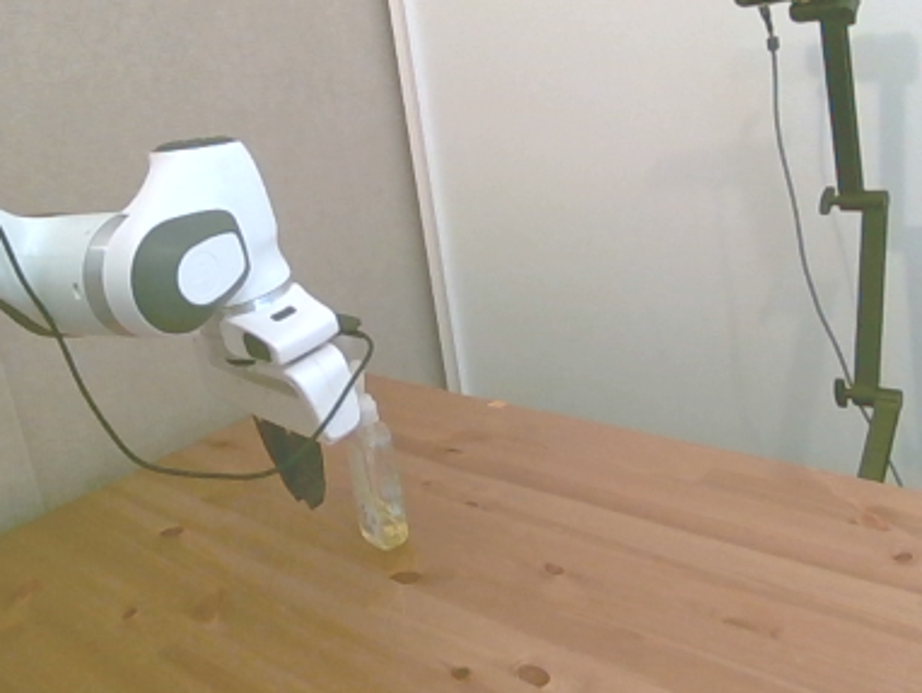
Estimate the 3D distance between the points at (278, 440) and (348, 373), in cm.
13.9
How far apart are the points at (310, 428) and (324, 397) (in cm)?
4.1
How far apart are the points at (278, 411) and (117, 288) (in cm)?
19.9
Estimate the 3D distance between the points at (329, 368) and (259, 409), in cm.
11.2
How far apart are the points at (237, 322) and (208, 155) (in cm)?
13.5
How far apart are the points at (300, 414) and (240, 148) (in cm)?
22.1
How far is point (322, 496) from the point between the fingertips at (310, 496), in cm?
2.1
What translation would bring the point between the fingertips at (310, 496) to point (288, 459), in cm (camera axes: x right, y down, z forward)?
-1.9, -3.5, -0.7
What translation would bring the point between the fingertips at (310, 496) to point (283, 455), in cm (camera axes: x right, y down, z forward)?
-2.2, -4.0, -1.1
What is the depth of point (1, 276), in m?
0.696
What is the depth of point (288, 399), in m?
0.795
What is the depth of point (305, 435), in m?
0.834
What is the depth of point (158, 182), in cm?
71.6
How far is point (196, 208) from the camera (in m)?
0.713
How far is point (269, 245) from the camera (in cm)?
77.9
